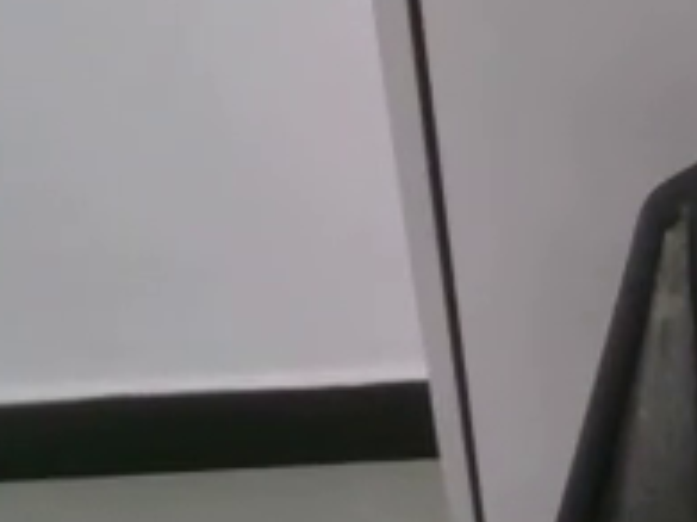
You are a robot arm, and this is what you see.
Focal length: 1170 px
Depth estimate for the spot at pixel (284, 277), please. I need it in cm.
73.7 cm.
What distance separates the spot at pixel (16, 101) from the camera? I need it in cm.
Approximately 67.7 cm.
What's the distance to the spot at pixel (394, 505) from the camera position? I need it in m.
0.792 m or so.
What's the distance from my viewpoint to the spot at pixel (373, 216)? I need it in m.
Looks like 0.699 m.
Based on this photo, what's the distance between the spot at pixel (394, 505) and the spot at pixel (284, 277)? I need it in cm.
It's about 17.6 cm.
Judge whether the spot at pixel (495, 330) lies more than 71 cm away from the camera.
No
